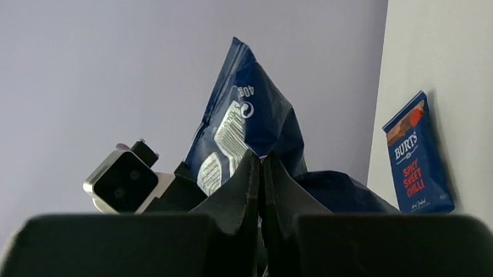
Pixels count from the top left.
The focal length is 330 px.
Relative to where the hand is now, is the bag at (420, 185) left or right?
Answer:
right
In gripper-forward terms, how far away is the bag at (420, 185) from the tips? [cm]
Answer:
~15.6 centimeters
